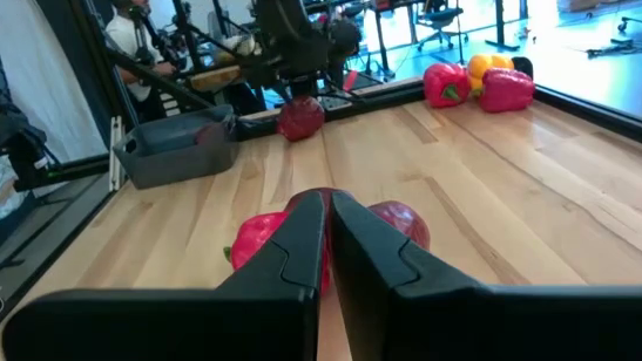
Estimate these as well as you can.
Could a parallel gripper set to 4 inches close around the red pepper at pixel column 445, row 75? Yes
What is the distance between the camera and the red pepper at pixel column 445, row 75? 26 inches
